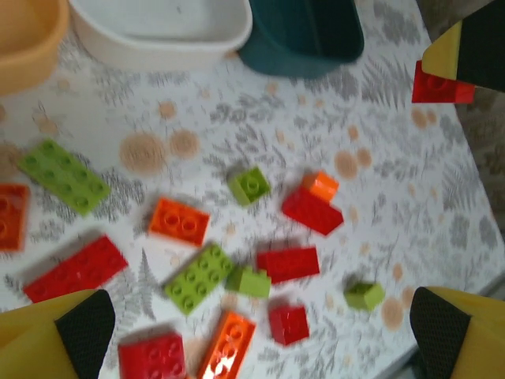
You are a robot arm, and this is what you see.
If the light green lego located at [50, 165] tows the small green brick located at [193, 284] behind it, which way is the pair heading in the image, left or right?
Left

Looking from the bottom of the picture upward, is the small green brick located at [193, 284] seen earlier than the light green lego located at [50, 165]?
Yes

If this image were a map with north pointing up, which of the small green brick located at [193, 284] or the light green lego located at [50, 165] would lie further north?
The light green lego

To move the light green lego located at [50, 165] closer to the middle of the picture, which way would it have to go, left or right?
Right

